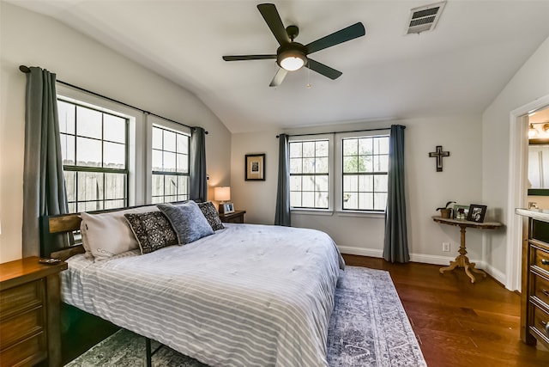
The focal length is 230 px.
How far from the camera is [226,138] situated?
15.6 ft

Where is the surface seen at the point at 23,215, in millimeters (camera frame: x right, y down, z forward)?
(-2029, 257, 1822)

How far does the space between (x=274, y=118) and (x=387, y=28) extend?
2.32 m

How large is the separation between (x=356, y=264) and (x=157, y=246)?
2.92 m

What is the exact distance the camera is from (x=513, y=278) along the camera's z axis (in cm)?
273

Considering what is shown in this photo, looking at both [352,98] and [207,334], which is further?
[352,98]

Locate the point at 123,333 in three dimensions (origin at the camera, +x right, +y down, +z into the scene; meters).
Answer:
(-1.35, 1.34, 2.02)

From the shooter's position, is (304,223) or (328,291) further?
(304,223)

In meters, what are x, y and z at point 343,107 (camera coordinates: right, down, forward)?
(1.14, -1.25, 3.72)

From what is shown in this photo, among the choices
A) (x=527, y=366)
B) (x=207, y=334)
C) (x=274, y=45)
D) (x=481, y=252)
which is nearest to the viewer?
(x=207, y=334)

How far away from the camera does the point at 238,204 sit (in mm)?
4926

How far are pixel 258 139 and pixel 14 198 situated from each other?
11.6 ft

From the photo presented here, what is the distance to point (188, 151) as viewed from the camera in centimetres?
373

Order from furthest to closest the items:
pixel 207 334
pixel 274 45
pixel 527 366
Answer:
pixel 274 45 > pixel 527 366 > pixel 207 334

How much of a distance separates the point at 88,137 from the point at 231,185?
2775 millimetres

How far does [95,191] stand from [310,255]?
240cm

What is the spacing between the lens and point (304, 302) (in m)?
1.30

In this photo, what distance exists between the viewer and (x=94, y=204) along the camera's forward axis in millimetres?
2469

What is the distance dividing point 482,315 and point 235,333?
252 cm

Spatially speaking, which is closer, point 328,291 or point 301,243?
point 328,291

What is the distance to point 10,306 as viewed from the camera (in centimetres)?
139

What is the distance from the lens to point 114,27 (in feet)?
7.14

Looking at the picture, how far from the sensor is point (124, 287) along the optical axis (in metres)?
1.59
